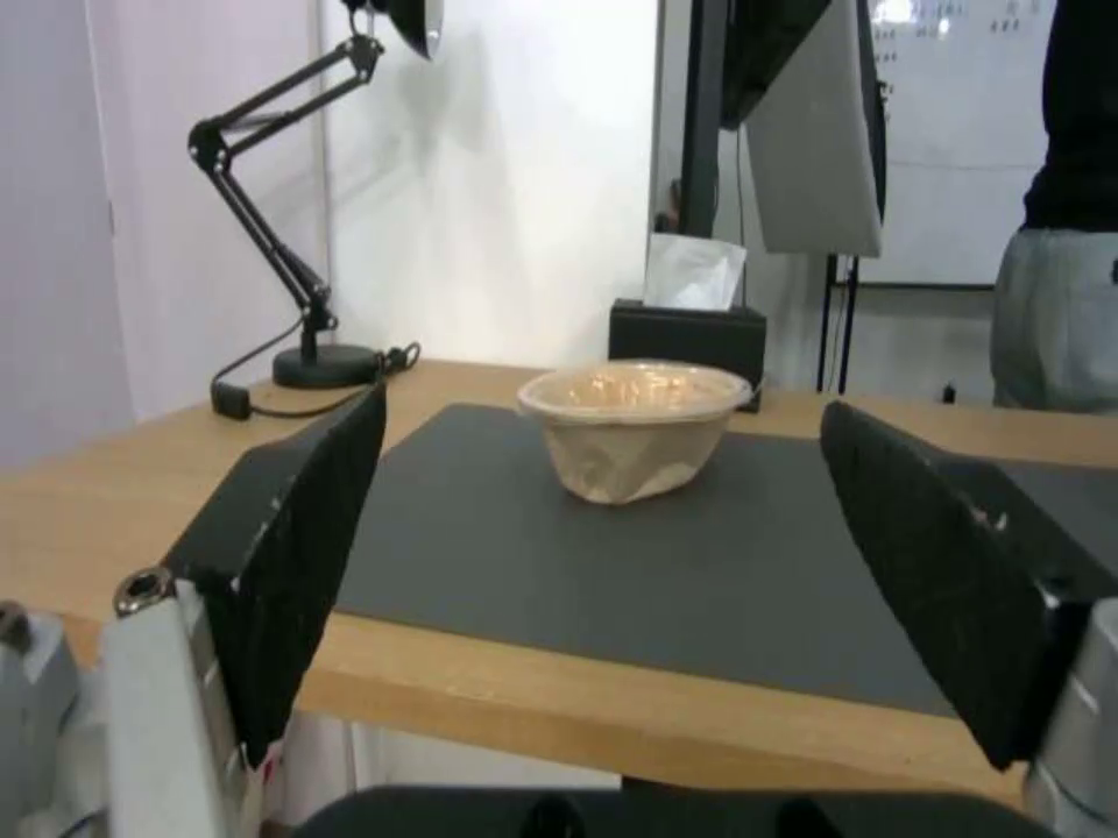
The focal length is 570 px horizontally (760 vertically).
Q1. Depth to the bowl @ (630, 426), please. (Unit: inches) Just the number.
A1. 16.4

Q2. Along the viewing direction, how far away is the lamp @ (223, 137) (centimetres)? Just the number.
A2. 76.2

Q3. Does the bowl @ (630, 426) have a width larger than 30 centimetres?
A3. No

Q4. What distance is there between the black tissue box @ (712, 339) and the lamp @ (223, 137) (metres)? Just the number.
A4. 0.685

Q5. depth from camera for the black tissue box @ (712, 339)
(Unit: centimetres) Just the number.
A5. 71.8

